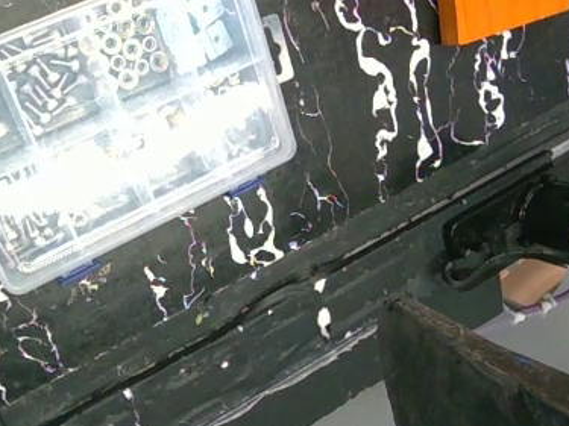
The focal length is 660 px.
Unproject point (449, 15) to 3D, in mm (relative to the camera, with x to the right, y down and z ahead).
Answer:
(120, -146, 509)

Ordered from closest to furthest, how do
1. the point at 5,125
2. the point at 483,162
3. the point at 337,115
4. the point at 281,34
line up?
1. the point at 5,125
2. the point at 281,34
3. the point at 337,115
4. the point at 483,162

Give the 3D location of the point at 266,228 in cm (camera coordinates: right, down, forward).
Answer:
(-1.5, 1.1, 48.5)

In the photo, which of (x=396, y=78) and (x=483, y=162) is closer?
(x=396, y=78)

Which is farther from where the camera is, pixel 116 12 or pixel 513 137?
pixel 513 137

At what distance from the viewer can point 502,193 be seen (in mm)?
593

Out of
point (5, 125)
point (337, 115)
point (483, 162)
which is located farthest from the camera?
point (483, 162)

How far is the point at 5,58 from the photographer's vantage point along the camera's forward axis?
0.327 metres

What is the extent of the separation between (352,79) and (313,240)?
4.84 inches

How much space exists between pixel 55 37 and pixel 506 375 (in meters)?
0.308

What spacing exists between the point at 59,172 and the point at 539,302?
0.488 metres

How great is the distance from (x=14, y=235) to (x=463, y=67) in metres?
0.374

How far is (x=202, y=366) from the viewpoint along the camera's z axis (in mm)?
488

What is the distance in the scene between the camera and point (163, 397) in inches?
18.74

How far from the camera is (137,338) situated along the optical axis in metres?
0.453

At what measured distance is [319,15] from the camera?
0.466 meters

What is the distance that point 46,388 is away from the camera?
42.5 cm

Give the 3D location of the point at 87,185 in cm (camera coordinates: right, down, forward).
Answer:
(-11.4, -1.6, 36.7)

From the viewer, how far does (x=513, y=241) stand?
0.600 metres

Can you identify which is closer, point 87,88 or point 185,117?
point 87,88

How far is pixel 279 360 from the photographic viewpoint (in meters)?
0.524

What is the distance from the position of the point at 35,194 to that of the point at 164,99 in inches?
3.68

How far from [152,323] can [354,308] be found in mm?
177
